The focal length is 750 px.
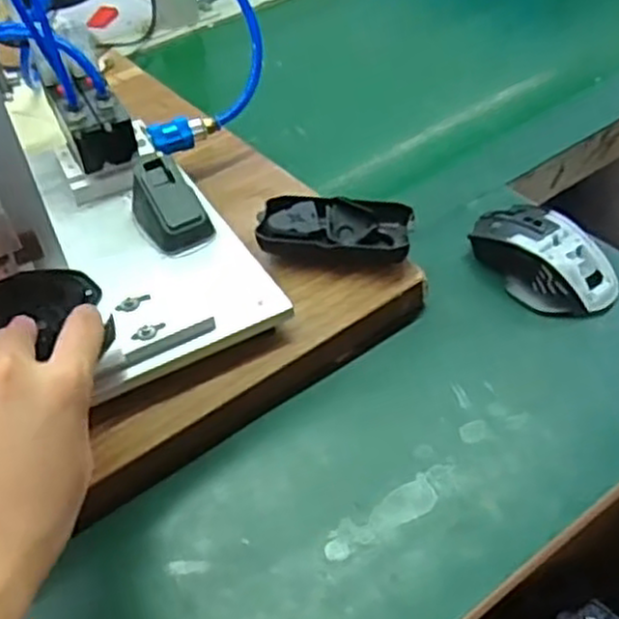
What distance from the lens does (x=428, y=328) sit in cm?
53.4

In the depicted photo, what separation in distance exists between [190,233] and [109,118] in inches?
4.20

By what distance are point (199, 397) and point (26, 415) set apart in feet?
0.57

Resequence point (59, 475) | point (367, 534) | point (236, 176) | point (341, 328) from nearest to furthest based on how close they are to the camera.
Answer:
point (59, 475)
point (367, 534)
point (341, 328)
point (236, 176)

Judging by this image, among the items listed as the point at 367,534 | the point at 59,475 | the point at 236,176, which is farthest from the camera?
the point at 236,176

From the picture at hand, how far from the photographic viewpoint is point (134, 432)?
1.495 ft

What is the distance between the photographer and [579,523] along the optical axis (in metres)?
0.41

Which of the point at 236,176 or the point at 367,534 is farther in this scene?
the point at 236,176

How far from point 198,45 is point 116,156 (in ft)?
1.41

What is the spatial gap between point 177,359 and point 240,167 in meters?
0.24

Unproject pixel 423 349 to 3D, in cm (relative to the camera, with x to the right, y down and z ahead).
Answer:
(7.9, 2.8, 52.0)

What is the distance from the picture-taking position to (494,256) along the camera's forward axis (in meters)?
0.56

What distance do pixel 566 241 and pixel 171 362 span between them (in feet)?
0.96

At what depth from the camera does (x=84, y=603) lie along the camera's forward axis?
414 millimetres

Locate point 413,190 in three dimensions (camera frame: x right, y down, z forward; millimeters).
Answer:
(88, -100, 642)

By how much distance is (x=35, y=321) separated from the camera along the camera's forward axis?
1.356 feet

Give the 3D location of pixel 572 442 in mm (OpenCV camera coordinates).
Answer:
(163, 83, 463)

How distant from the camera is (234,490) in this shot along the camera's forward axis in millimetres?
450

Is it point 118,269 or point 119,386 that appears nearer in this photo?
point 119,386

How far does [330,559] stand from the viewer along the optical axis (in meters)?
0.42

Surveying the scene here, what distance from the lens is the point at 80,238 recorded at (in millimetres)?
547

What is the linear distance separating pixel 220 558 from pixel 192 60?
694mm

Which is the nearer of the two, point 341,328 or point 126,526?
point 126,526
